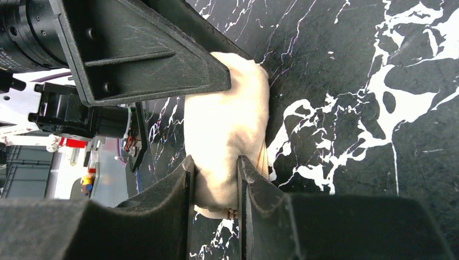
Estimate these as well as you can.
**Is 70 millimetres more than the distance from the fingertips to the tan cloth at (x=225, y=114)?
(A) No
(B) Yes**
B

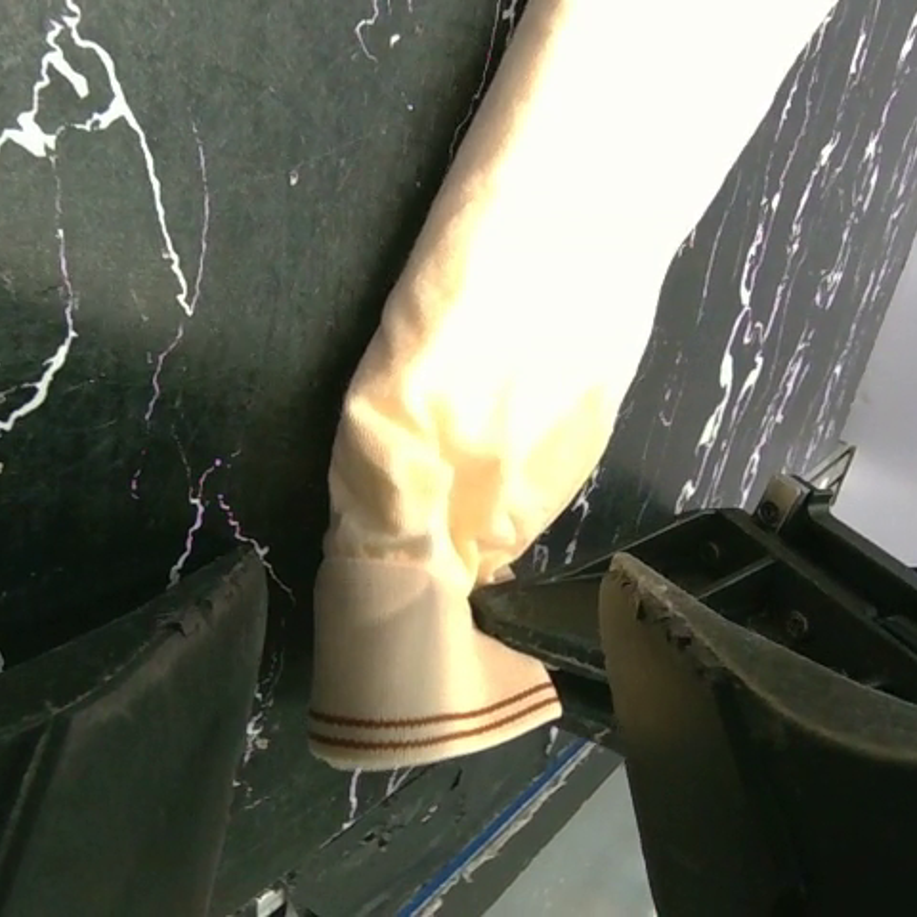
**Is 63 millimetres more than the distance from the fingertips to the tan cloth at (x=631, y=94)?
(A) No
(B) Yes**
A

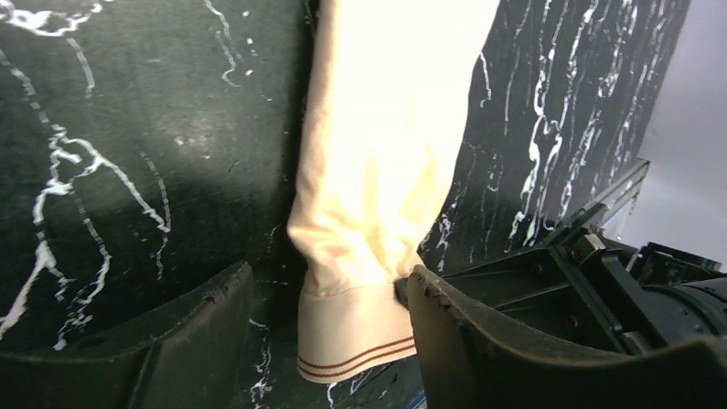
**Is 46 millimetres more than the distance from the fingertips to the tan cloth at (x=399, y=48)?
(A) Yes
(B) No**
B

